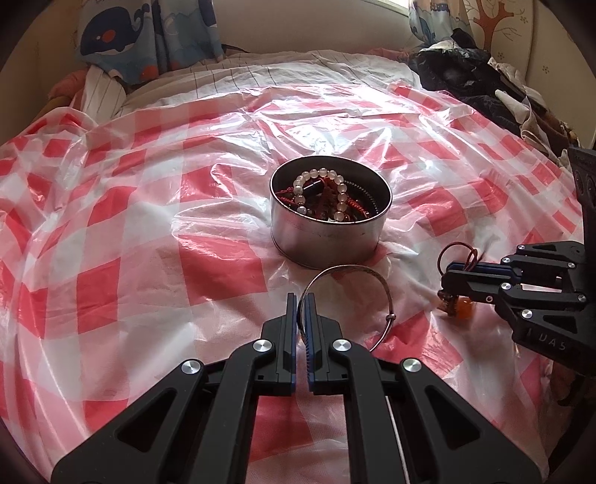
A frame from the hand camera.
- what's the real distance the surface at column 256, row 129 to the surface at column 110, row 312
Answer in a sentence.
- The distance of the surface at column 256, row 129 from the surface at column 110, row 312 is about 28.2 cm.
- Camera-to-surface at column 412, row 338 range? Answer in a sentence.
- From where the picture was taken, the surface at column 412, row 338 is about 13.6 cm away.
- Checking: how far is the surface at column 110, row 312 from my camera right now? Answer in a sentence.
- Measured from the camera, the surface at column 110, row 312 is 11.8 cm away.
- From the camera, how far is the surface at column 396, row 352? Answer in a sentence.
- Seen from the camera, the surface at column 396, row 352 lies at a depth of 13.0 cm.
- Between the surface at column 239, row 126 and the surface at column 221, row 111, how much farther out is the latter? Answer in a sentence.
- How much farther the surface at column 221, row 111 is than the surface at column 239, row 126 from the camera: 5.5 cm.
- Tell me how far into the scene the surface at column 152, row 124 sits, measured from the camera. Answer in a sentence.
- The scene depth at the surface at column 152, row 124 is 32.5 cm.
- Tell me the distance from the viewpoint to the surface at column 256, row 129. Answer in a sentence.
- From where the picture was taken, the surface at column 256, row 129 is about 29.1 cm away.
